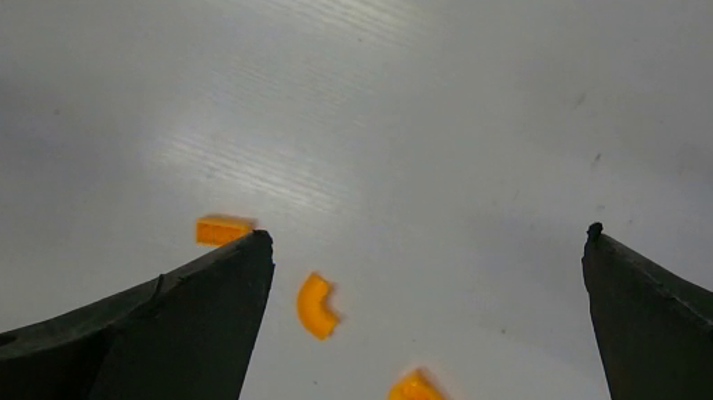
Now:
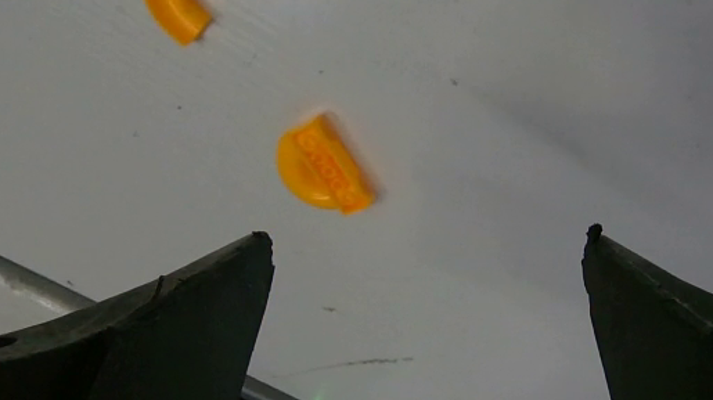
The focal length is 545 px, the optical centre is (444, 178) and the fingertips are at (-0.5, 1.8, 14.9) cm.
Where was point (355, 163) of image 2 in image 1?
out of view
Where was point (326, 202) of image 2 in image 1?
out of view
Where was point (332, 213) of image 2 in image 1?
out of view
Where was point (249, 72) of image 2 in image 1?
[365, 349]
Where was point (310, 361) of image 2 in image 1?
out of view
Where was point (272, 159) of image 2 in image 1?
out of view
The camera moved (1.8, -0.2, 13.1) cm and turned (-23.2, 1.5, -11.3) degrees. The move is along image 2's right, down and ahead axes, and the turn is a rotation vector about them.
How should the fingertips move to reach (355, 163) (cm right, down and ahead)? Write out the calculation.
In image 1: out of view, so can't triangulate
Depth by eye ≈ 25.7 cm
Right of the camera = (x - centre x) × depth / focal length = (355 - 444) × 25.7 / 545 = -4.2 cm
Down from the camera = (y - centre y) × depth / focal length = (163 - 178) × 25.7 / 545 = -0.7 cm
Offset = (right, down, depth) - fingertips = (-4.2, -0.7, 25.7) - (-0.5, 1.8, 14.9) = (-3.7, -2.5, 10.8) cm
Is that point where the fingertips would close? no
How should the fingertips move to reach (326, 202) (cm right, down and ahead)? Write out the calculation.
In image 1: out of view, so can't triangulate
Depth by eye ≈ 26.3 cm
Right of the camera = (x - centre x) × depth / focal length = (326 - 444) × 26.3 / 545 = -5.7 cm
Down from the camera = (y - centre y) × depth / focal length = (202 - 178) × 26.3 / 545 = 1.2 cm
Offset = (right, down, depth) - fingertips = (-5.7, 1.2, 26.3) - (-0.5, 1.8, 14.9) = (-5.2, -0.6, 11.4) cm
Is that point where the fingertips would close? no
